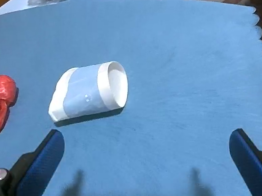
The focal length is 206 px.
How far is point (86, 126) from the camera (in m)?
0.216
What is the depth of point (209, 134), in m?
0.197
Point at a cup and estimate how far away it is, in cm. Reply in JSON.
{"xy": [89, 91], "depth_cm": 20.0}
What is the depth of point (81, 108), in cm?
20.3
